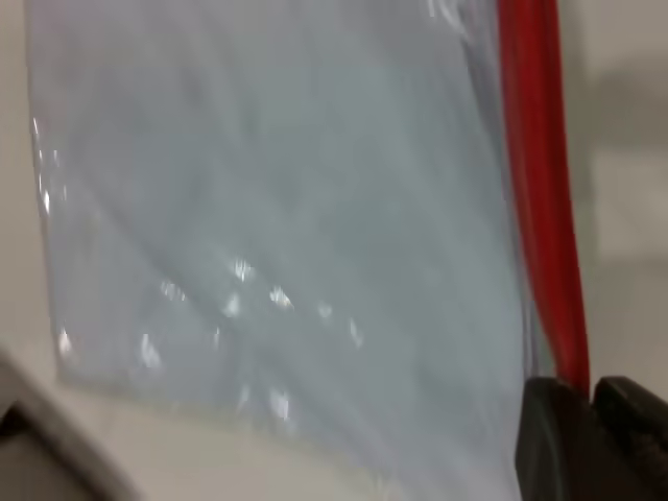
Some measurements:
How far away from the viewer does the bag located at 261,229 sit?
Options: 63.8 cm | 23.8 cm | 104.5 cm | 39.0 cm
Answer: 23.8 cm
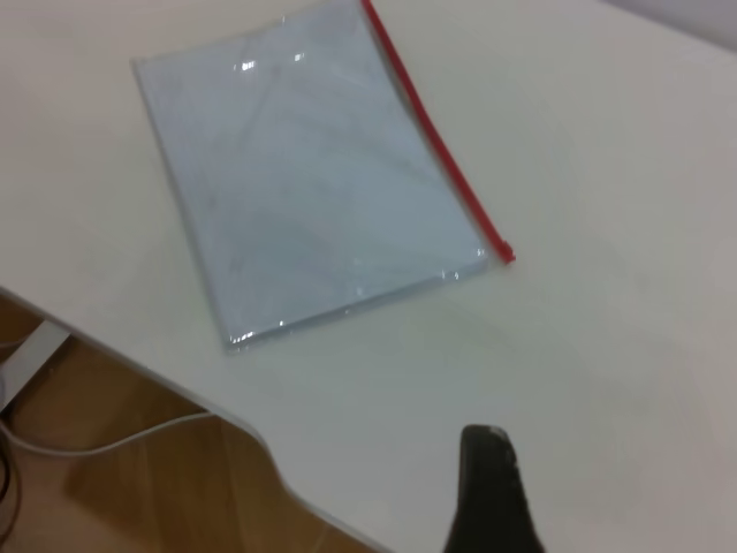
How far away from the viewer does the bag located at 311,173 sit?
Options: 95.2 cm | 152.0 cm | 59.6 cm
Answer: 59.6 cm
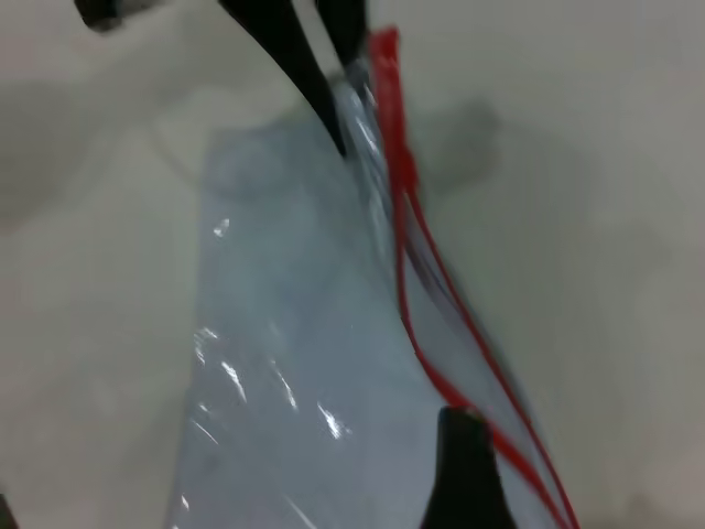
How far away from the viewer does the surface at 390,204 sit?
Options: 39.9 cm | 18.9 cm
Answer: 39.9 cm
